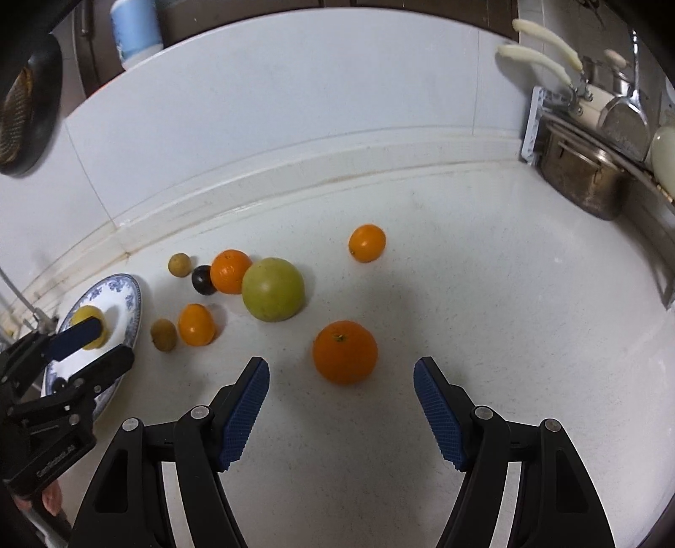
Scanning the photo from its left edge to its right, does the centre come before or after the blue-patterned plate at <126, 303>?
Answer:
after
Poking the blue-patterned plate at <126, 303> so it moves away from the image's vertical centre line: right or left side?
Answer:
right
